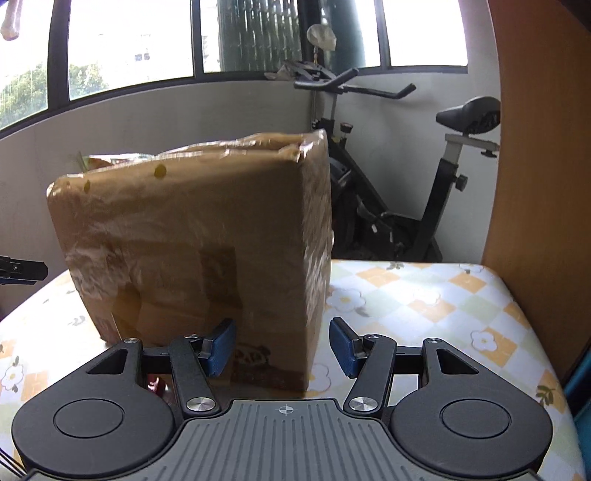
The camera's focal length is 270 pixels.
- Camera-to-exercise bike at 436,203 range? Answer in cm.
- 86.3 cm
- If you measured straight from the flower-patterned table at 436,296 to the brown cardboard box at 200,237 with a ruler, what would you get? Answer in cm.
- 37.1 cm
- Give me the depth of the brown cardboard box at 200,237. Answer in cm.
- 19.4 cm
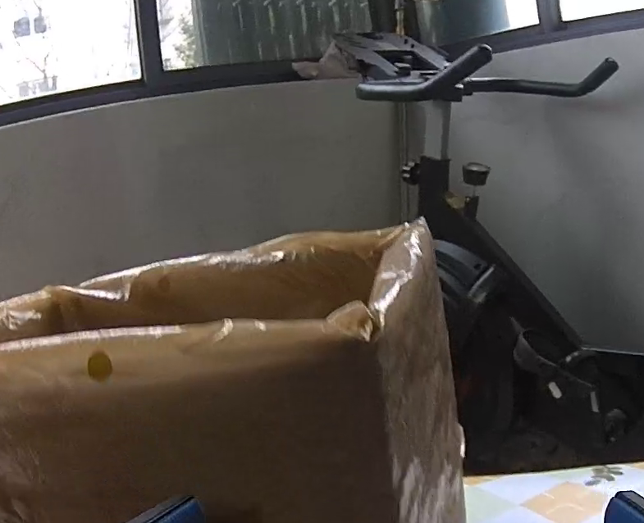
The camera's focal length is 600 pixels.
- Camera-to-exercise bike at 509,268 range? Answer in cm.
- 117.2 cm
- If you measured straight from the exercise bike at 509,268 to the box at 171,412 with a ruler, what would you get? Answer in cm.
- 105.9 cm
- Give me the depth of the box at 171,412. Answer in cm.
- 20.0 cm
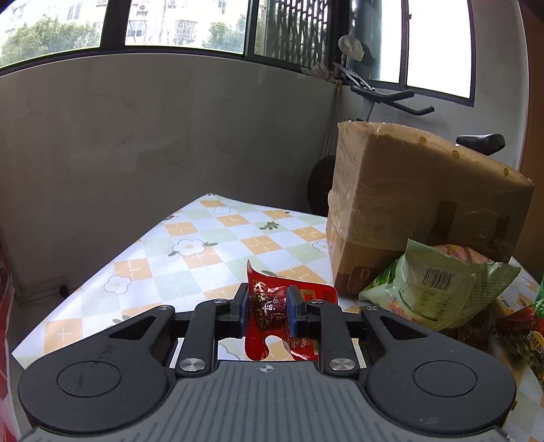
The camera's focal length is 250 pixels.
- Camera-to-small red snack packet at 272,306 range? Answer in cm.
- 12.4 cm
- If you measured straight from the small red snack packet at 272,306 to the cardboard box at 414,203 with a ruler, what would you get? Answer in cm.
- 22.4 cm
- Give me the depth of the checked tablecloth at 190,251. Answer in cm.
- 40.6 cm
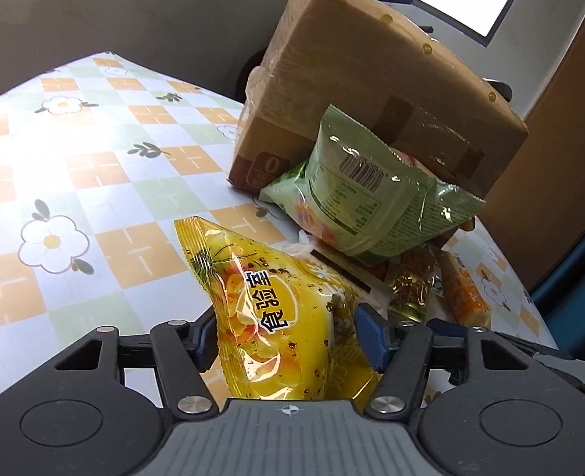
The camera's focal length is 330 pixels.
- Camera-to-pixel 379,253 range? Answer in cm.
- 26.6 cm
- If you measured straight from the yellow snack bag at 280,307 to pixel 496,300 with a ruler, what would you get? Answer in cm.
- 50.2 cm
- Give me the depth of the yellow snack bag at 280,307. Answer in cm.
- 12.2 cm
